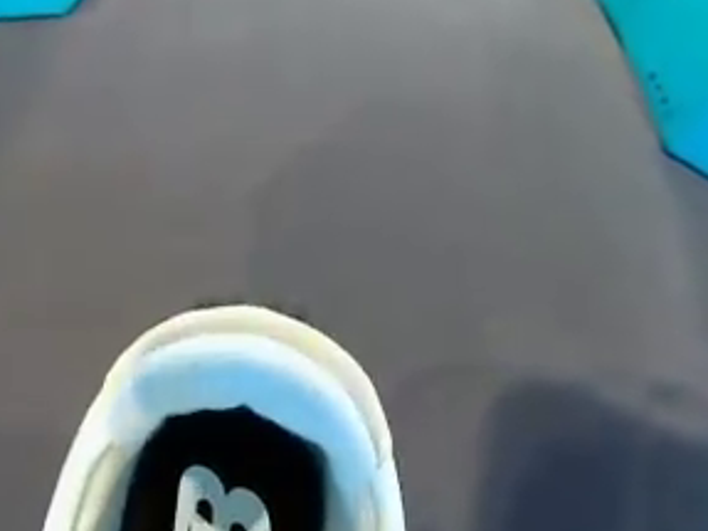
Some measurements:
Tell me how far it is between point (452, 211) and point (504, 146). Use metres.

0.064

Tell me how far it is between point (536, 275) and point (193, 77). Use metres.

0.197

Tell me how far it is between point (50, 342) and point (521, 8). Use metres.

0.395

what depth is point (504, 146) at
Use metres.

0.283

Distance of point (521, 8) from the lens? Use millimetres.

364

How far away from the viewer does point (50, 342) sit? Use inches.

7.0

